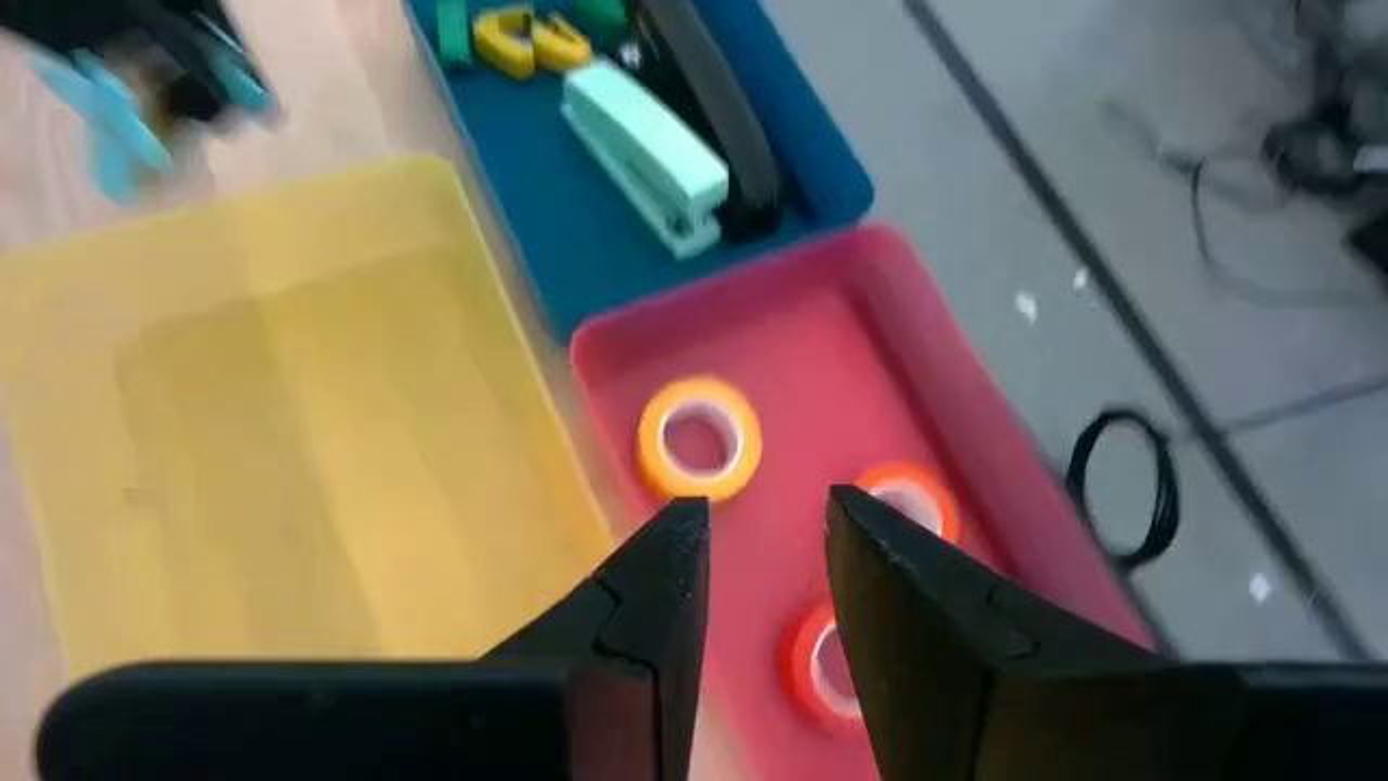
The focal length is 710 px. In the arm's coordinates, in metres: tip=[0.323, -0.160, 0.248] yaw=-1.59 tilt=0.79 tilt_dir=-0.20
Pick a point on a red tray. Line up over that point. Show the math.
Red tray: pixel (933, 346)
Where the gripper would land: (624, 640)
Error right in the image ~ 0.151 m
Error up in the image ~ 0.145 m
Image right, in the arm's axes = (cos(yaw), sin(yaw)) = (cos(-1.59), sin(-1.59)) = (-0.019, -1.000)
Image up, in the arm's axes = (-sin(yaw), cos(yaw)) = (1.000, -0.019)
Move = error right * image right + error up * image up = 0.151 * (-0.019, -1.000) + 0.145 * (1.000, -0.019) = (0.142, -0.154) m
Target = tip + move = (0.323, -0.160) + (0.142, -0.154) = (0.465, -0.314) m
Distance to move = sqrt(0.142**2 + (-0.154)**2) = 0.209 m
Lined up already (within 0.02 m)? 0.209 >= 0.02, so no
